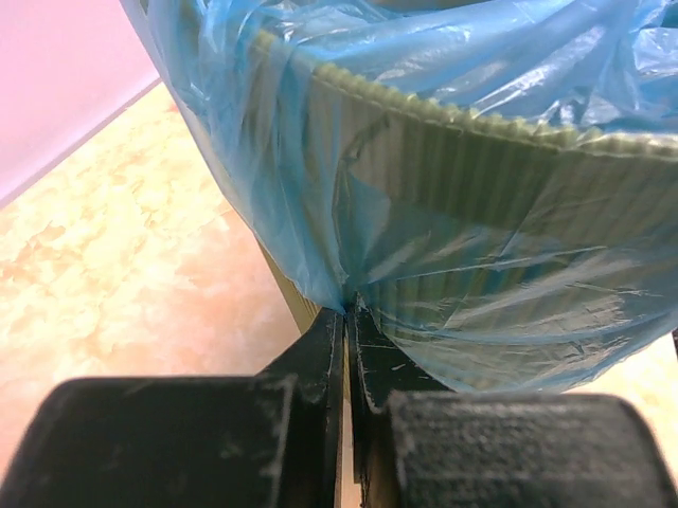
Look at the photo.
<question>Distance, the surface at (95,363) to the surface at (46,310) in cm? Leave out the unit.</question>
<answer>9</answer>
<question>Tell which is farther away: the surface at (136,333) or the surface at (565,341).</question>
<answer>surface at (136,333)</answer>
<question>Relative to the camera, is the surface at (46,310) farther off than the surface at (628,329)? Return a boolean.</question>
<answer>True</answer>
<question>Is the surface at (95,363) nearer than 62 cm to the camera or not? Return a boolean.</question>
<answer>True</answer>
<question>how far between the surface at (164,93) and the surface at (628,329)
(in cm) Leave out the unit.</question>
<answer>69</answer>
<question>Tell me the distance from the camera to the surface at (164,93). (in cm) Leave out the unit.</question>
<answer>64</answer>
